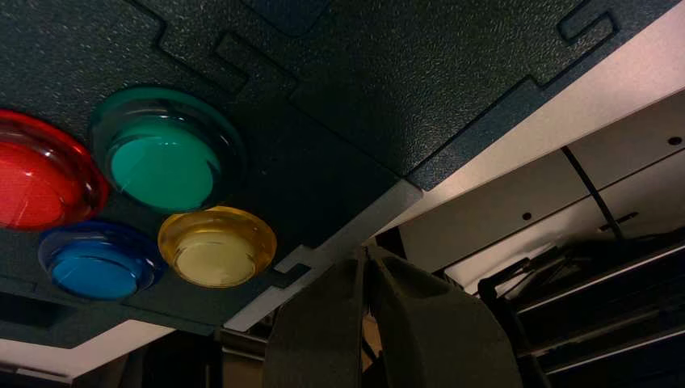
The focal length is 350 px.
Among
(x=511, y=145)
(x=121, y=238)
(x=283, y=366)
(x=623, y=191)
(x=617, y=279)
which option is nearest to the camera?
(x=283, y=366)

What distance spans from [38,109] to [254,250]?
0.06m

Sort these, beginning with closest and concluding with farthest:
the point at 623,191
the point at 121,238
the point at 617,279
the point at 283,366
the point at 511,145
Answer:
the point at 283,366 < the point at 121,238 < the point at 511,145 < the point at 617,279 < the point at 623,191

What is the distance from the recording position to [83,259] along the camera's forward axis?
0.303ft

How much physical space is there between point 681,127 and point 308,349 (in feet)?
1.54

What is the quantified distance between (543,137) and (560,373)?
8.89 inches

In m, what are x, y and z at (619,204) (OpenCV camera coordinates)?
(0.328, 0.009, 0.410)

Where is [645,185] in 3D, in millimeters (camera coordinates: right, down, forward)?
(342, -13, 390)

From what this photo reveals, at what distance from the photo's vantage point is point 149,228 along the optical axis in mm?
98

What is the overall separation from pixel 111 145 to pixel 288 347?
5.4 cm

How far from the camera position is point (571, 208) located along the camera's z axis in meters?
0.41

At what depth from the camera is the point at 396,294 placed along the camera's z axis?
0.303 ft

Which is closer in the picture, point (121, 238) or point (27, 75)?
point (27, 75)

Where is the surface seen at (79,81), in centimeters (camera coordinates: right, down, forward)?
(-5.3, -2.3, 7.0)

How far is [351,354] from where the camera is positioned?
0.226 ft

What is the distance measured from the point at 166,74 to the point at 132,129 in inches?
0.51

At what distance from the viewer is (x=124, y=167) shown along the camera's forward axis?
7.2 centimetres

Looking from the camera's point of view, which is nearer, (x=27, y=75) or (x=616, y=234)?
(x=27, y=75)

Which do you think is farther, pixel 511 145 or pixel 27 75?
pixel 511 145

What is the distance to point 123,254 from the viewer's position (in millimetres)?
95

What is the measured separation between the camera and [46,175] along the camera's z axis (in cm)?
7.4

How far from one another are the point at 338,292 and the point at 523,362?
1.092 ft

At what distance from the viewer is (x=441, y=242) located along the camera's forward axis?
1.575 ft
